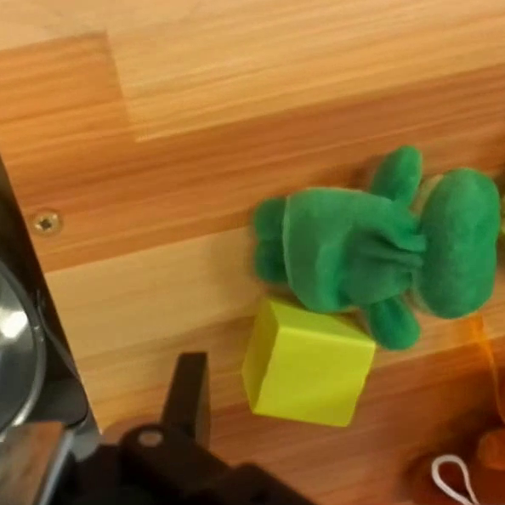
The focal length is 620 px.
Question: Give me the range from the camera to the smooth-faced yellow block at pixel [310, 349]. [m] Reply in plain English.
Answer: The smooth-faced yellow block at pixel [310, 349] lies at roughly 0.181 m from the camera.

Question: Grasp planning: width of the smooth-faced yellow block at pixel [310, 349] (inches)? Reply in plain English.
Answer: The estimated width of the smooth-faced yellow block at pixel [310, 349] is 1.5 in.

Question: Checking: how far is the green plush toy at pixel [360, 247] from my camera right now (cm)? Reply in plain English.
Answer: The estimated depth of the green plush toy at pixel [360, 247] from the camera is 17.7 cm.

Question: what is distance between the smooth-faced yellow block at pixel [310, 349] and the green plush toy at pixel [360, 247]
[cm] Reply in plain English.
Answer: Between the smooth-faced yellow block at pixel [310, 349] and the green plush toy at pixel [360, 247], the distance is 3.3 cm.

